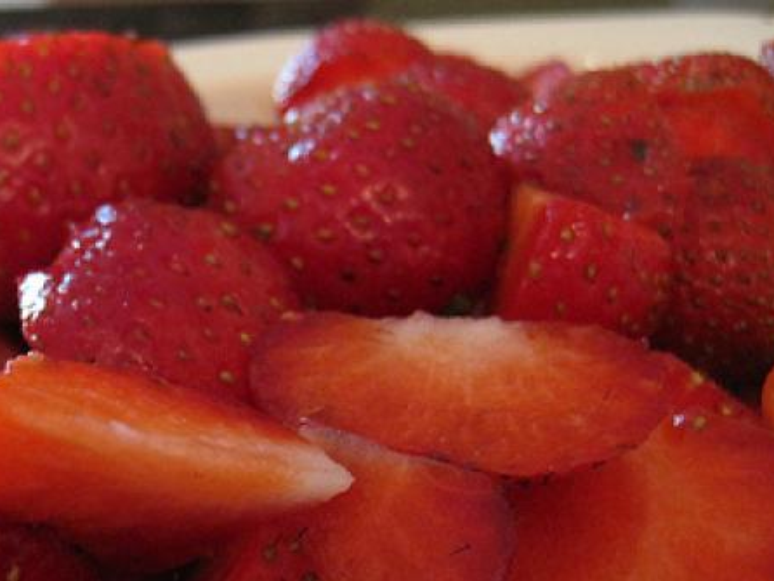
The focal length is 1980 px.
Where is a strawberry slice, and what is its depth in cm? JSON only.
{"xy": [464, 387], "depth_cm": 15.7}
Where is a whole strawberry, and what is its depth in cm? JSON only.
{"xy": [23, 158], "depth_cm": 18.7}
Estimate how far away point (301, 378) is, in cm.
15.9
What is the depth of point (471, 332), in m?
0.162
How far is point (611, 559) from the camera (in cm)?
15.2
